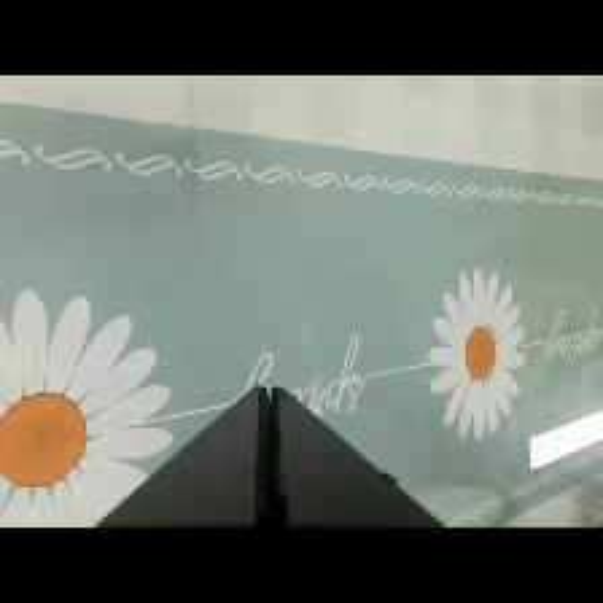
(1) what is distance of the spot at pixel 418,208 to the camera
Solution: ~0.407 meters
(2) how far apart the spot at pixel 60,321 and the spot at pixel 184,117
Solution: ~0.109 meters
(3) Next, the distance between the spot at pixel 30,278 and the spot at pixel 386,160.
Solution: ~0.223 meters
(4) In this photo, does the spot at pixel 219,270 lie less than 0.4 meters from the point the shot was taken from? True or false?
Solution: true
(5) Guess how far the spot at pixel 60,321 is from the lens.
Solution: ~0.261 meters
